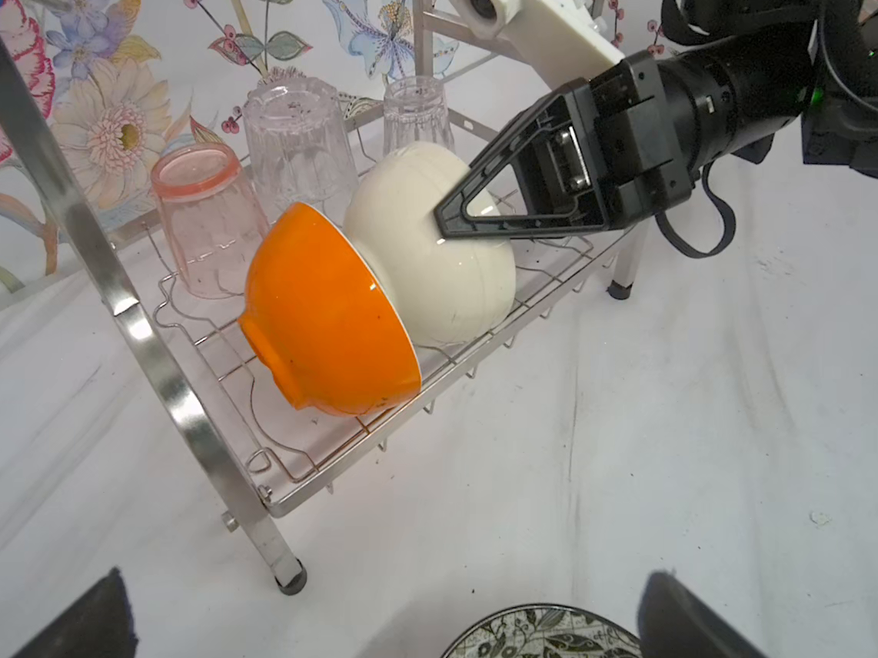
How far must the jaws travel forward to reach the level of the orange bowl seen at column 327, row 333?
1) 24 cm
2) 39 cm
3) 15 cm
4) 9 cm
3) 15 cm
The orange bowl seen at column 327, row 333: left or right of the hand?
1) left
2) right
1) left
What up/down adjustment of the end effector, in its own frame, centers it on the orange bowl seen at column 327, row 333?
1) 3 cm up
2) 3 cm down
2) 3 cm down
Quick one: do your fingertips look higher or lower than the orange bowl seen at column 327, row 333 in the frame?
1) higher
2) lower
2) lower
